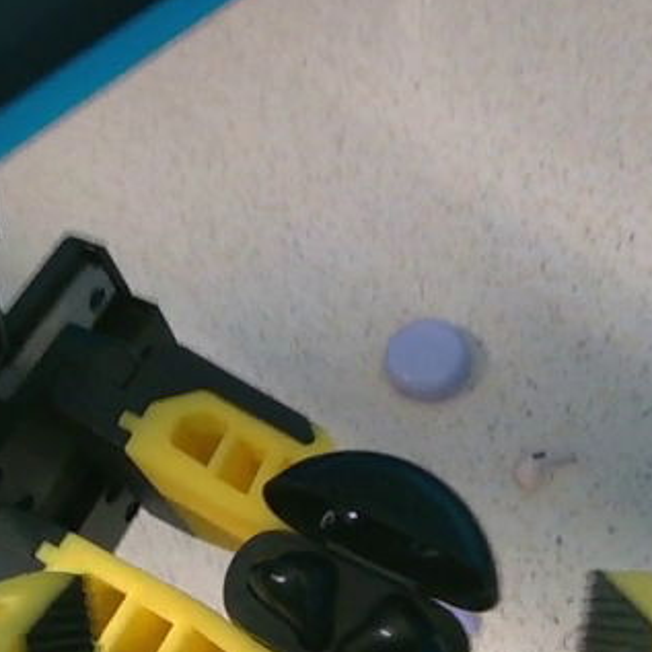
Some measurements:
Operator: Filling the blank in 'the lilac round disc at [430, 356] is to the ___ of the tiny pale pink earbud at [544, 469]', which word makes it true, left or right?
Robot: left
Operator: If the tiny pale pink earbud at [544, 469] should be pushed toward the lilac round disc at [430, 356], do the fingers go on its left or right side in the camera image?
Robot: right
